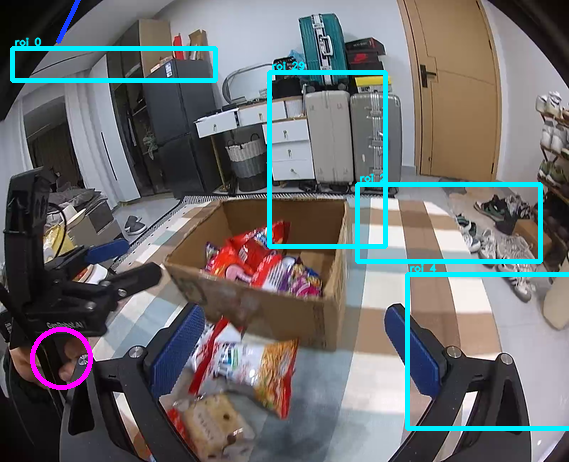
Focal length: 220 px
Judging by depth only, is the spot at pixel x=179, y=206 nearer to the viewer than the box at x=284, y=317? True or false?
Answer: False
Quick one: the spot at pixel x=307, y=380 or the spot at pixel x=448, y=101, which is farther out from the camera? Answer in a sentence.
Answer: In terms of distance to the camera, between the spot at pixel x=448, y=101 and the spot at pixel x=307, y=380 the larger belongs to the spot at pixel x=448, y=101.
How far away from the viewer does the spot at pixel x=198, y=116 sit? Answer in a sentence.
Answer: The range from the camera to the spot at pixel x=198, y=116 is 7 ft.
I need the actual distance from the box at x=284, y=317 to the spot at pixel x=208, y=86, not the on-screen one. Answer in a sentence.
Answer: The straight-line distance between the box at x=284, y=317 and the spot at pixel x=208, y=86 is 11 ft.
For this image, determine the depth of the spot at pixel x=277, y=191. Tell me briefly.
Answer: The spot at pixel x=277, y=191 sits 8 ft from the camera.
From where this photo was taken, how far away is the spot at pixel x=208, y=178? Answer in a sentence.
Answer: Measured from the camera, the spot at pixel x=208, y=178 is 9 ft away.
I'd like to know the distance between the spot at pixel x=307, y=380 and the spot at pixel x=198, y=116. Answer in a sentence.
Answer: The 3D distance between the spot at pixel x=307, y=380 and the spot at pixel x=198, y=116 comes to 10 ft.
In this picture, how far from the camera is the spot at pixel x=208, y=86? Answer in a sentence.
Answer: From the viewpoint of this photo, the spot at pixel x=208, y=86 is 7 ft away.
